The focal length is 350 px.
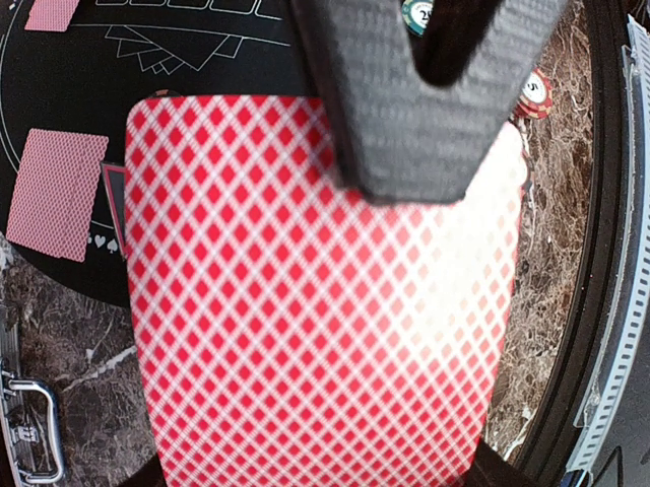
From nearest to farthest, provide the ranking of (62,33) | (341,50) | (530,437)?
(341,50) < (62,33) < (530,437)

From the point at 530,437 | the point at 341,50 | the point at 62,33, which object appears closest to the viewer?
the point at 341,50

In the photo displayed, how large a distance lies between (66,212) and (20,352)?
0.412ft

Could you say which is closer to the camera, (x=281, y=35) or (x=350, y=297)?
(x=350, y=297)

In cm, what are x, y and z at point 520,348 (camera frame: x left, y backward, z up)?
(-15.8, -23.0, -8.0)

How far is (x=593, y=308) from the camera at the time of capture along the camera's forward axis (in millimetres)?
236

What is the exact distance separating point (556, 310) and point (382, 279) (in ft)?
0.861

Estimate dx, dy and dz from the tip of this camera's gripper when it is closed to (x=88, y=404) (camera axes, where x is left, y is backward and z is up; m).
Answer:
(0.174, -0.113, -0.066)

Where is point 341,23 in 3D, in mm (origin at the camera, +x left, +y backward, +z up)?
(-3, -31, 23)

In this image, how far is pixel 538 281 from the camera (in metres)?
0.230

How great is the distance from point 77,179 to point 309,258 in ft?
0.748

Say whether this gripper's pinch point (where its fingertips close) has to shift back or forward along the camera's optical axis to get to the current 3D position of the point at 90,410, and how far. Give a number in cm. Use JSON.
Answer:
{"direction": "forward", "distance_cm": 11.3}

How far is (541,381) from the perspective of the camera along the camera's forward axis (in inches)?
9.15

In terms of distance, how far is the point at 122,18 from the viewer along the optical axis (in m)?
0.201

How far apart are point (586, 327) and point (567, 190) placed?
0.397ft

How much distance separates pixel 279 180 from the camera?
48mm

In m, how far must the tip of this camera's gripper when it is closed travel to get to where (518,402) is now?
0.226

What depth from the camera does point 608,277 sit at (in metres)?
0.236

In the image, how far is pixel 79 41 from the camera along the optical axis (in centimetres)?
19.8

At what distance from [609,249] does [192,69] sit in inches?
14.61

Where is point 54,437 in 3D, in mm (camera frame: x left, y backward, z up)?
(210, -194, -155)

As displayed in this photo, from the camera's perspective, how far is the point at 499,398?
0.752ft

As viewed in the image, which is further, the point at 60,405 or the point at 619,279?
the point at 619,279

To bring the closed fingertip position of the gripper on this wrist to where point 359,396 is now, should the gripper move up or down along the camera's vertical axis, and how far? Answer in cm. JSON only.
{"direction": "up", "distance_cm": 2.8}

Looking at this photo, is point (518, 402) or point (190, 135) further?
point (518, 402)

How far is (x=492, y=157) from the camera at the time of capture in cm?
4.8

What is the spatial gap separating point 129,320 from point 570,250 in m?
0.337
